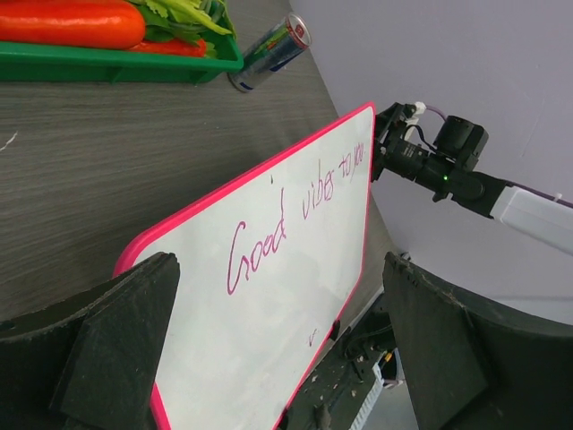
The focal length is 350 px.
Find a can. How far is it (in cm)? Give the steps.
Location: (287, 40)
Edge pixels: (235, 85), (304, 25)
Size in pixels = sqrt((304 - 235)**2 + (85 - 25)**2) = 91 px
True size ~ 13.8 cm
Distance from the camera = focal length * true size / size in pixels = 350 * 13.8 / 91 = 53.1 cm
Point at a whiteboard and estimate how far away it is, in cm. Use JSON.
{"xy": [267, 248], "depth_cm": 28.3}
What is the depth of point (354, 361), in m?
0.559
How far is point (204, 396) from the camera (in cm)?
24.5
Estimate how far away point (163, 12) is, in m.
0.403
